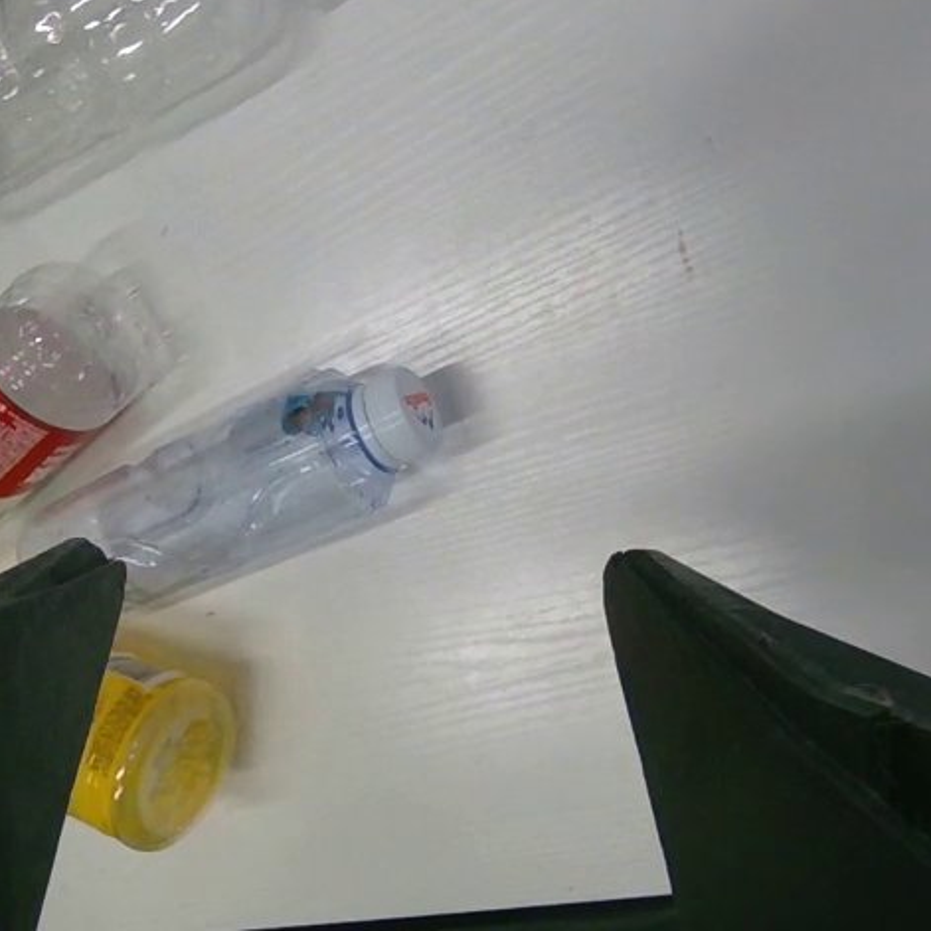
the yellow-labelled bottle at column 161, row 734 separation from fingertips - 21 cm
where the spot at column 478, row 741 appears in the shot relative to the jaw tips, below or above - below
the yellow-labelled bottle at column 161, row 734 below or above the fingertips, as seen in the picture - below
